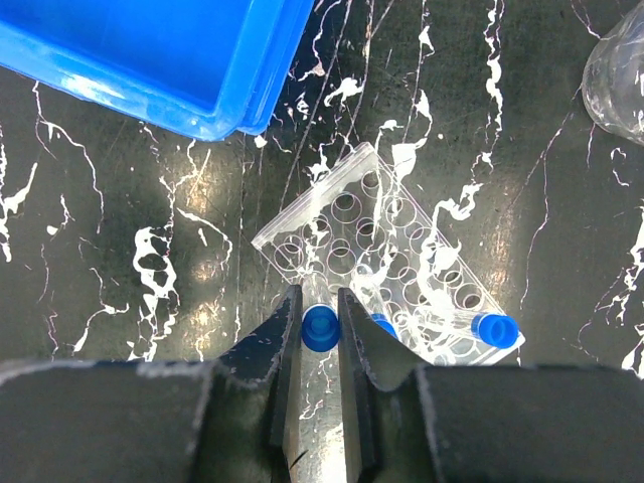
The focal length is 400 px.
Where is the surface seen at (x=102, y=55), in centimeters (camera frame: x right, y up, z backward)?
(-11.8, 10.1, -20.6)

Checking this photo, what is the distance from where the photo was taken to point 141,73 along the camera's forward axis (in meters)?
0.208

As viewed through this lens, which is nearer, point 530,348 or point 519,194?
point 519,194

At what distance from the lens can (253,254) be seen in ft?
0.764

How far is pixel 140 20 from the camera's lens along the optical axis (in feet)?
0.662

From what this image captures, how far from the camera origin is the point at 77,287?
24.0cm

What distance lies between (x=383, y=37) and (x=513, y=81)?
7.3 centimetres

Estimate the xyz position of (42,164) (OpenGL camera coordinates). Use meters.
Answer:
(-0.162, 0.047, -0.223)

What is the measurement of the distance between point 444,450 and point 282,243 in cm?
20.4

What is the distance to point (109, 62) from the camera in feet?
0.678

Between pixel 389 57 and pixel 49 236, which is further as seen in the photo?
pixel 49 236

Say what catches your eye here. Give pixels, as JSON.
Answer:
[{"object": "clear blue-capped tube", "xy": [320, 327]}, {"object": "clear plastic tube rack", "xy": [381, 262]}]

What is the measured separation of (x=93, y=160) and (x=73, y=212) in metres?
0.034

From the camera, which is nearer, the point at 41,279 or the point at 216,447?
the point at 216,447

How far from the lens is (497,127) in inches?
8.39

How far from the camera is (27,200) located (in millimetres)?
228

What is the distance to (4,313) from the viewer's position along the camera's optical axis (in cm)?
24.6

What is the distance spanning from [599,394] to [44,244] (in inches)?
10.98
